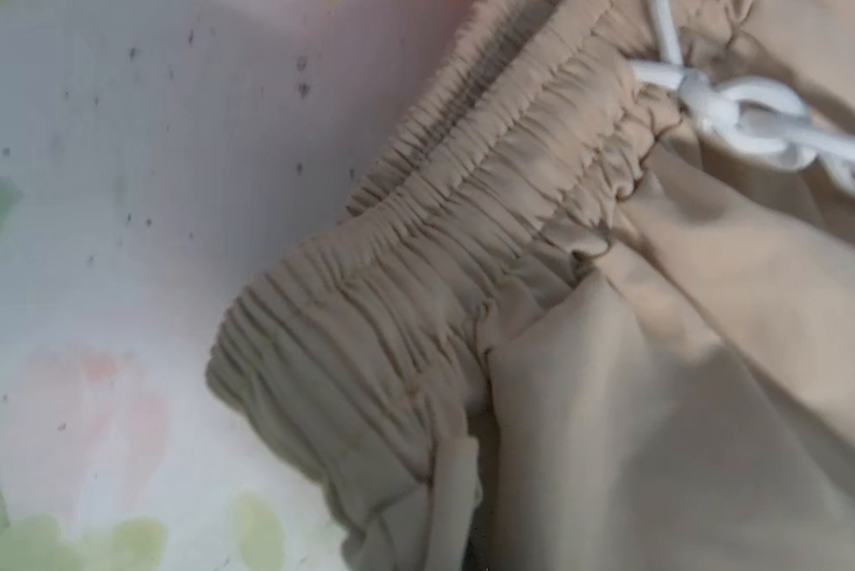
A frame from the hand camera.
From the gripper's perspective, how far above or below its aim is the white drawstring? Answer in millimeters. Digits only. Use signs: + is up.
38
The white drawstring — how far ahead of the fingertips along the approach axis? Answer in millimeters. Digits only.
91
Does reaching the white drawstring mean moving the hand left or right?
right
